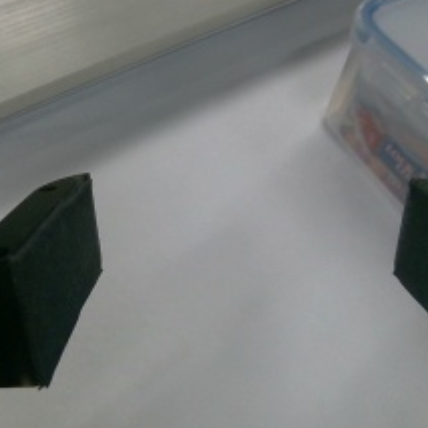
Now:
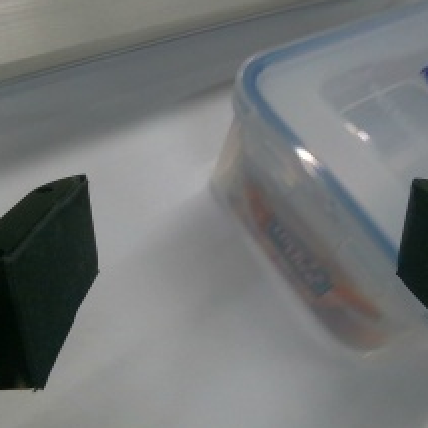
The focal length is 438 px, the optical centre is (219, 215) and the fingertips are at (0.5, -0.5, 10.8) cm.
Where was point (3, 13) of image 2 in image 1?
[51, 33]
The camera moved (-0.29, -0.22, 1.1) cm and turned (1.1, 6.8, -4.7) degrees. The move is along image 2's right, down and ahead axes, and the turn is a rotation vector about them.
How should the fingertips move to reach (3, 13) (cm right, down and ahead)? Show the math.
Match in image 1: (51, 33)
Lens distortion: small
Corrected for the turn = (51, 33) rotated by (-1.1, -6.8, 4.7) degrees = (6, 18)
Parallax in y = 18 - 13 = 5 px, too small to triangulate
Estimated depth ≈ 21.5 cm
Right of the camera ≈ -10.7 cm
Down from the camera ≈ -10.1 cm
Offset = (right, down, depth) - fingertips = (-10.7, -10.1, 21.5) - (0.5, -0.5, 10.8) = (-11.2, -9.6, 10.7) cm
Would closing now pinch that exact spot? no
